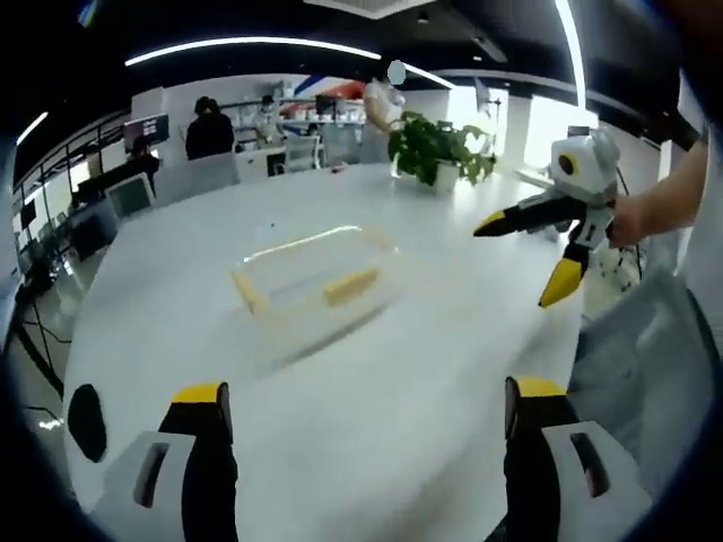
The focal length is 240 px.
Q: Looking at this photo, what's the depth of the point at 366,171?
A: Around 109.3 centimetres.
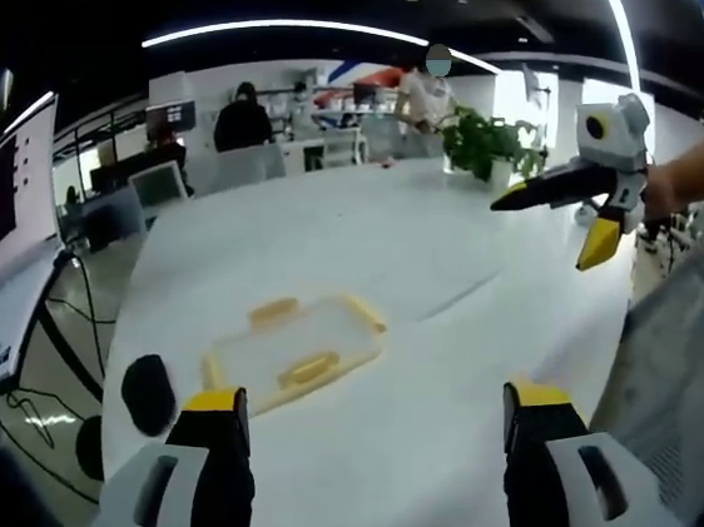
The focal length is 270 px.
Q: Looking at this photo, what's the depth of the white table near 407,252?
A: Around 44.2 centimetres.
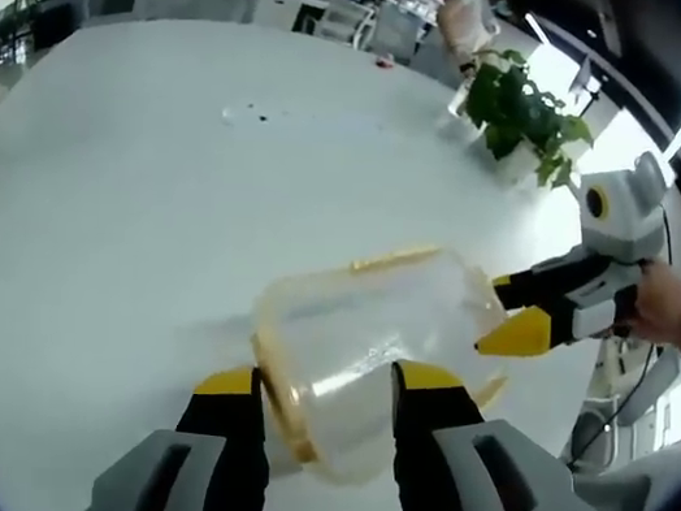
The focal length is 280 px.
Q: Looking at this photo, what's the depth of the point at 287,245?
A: Around 23.1 centimetres.
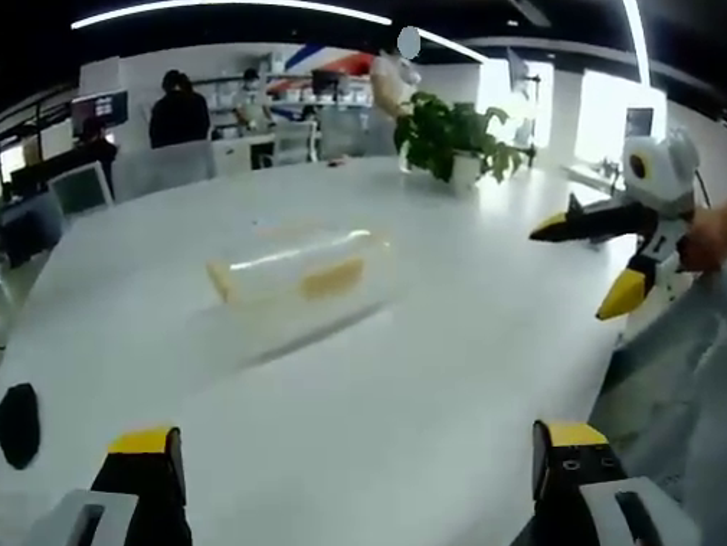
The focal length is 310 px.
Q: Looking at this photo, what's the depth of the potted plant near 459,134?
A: Around 71.6 centimetres.
